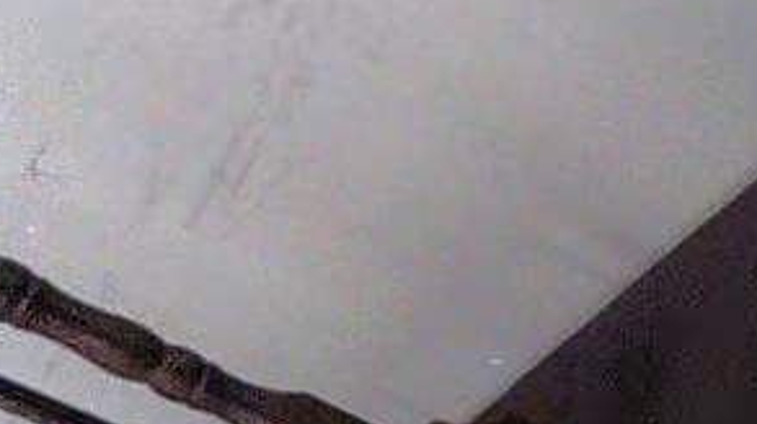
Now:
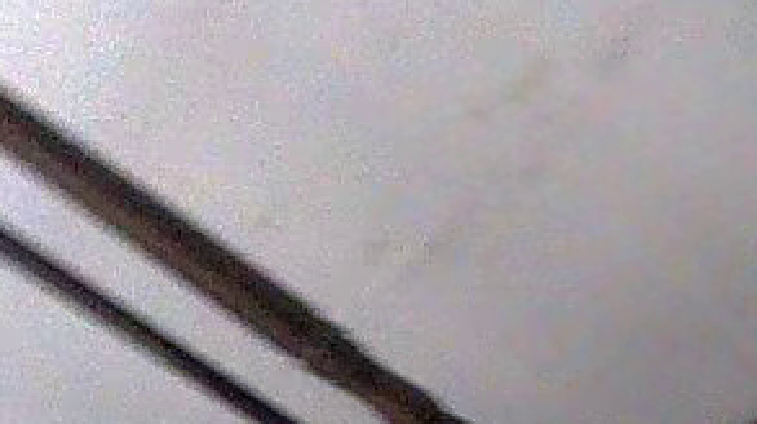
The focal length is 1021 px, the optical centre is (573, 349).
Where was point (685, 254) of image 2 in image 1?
[478, 151]
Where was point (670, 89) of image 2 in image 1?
out of view
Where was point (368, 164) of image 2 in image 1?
[120, 93]
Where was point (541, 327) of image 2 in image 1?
[347, 247]
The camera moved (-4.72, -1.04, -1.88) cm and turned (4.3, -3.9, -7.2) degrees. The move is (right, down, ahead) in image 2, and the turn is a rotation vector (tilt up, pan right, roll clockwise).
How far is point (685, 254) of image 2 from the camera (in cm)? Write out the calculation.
In image 1: (478, 151)
Lens distortion: small
Without the rotation = (478, 151) rotated by (-4.3, 3.9, 7.2) degrees = (569, 224)
Shift in x = 569 - 685 = -116 px
Pixels from centre = 569 - 573 = -4 px
Depth = (focal length · move right - pixels from centre · move ahead) / shift = (1021 · (-4.72) - (-4) · (-1.88)) / (-116) = (-4819.12 - 7.52) / (-116) = -4826.64 / (-116) = 41.6 cm
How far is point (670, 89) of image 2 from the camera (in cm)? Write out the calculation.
In image 1: out of view, so can't triangulate
Depth ≈ 36.4 cm
